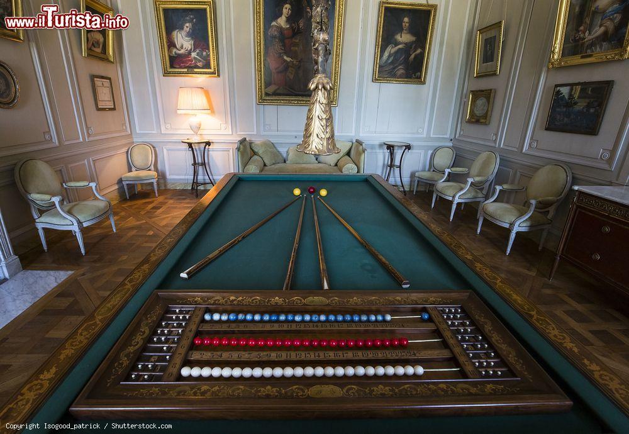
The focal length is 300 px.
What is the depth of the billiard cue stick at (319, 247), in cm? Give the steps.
Opposite edges: (311, 197), (326, 289)
Actual size ≈ 38.9 cm
Apparent size = √((326 − 311)² + (289 − 197)²) = 93 px
Distance = focal length × actual size / apparent size = 300 × 38.9 / 93 = 125.5 cm
